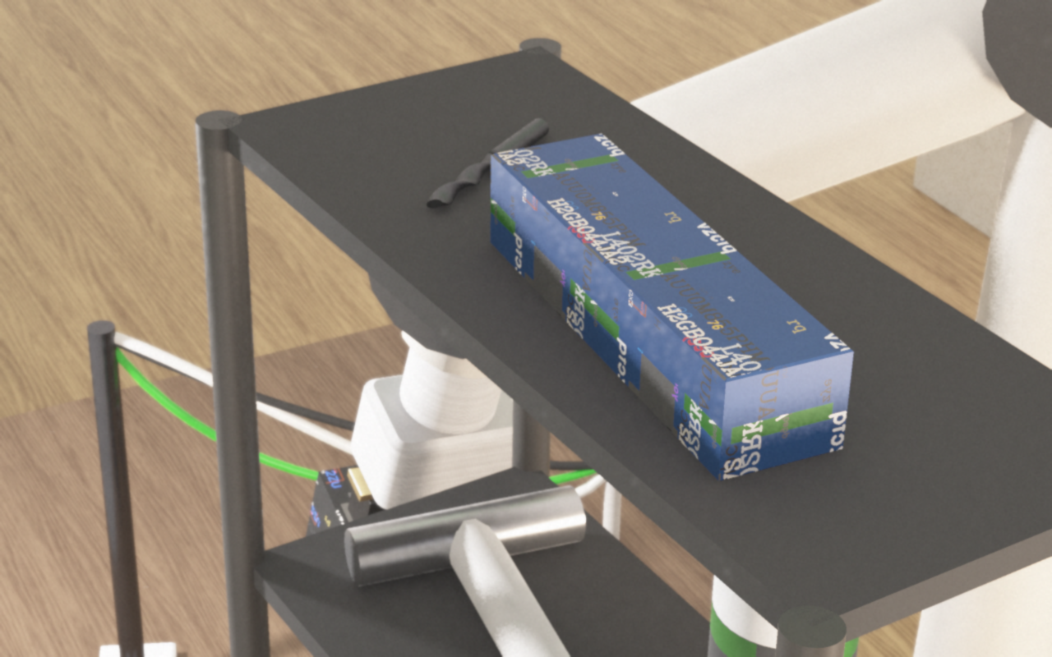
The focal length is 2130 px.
Question: For the log: distance between point (110, 648) and the box at (671, 306)?
Answer: Roughly 105.9 cm

Question: what is distance of the box at (671, 306) to the camera
Answer: Roughly 68.4 cm

Question: Could you tell me how far apart point (132, 617) and the hammer at (478, 558) really are?
Answer: Roughly 67.2 cm

